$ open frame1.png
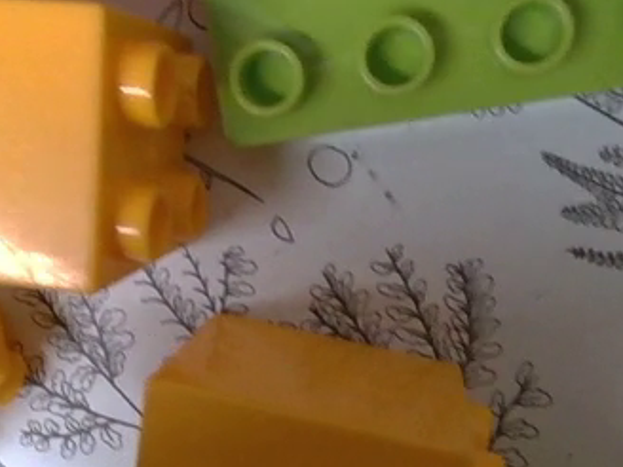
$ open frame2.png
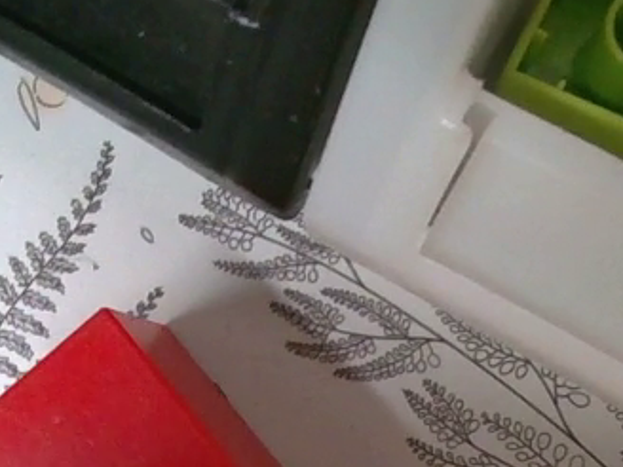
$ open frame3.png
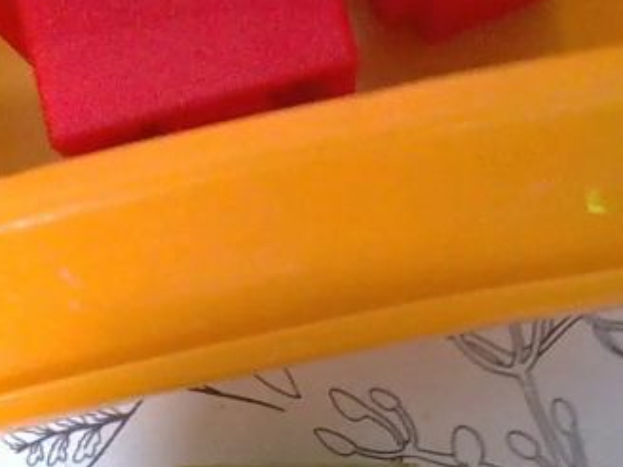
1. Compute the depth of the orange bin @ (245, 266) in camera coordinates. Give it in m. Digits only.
0.065
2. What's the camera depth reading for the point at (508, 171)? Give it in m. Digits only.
0.064
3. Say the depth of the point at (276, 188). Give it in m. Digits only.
0.062
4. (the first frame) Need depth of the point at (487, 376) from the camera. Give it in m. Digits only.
0.110
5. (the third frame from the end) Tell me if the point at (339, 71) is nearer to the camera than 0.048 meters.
no
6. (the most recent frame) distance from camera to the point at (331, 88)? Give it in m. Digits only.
0.077
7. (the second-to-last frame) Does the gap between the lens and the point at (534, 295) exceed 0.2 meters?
no
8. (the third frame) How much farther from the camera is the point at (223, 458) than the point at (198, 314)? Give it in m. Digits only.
0.035
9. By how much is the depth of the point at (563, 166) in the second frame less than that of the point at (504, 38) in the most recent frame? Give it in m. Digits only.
0.023
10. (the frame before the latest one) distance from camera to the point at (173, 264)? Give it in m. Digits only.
0.129
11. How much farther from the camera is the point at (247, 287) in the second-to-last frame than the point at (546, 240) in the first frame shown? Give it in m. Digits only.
0.022
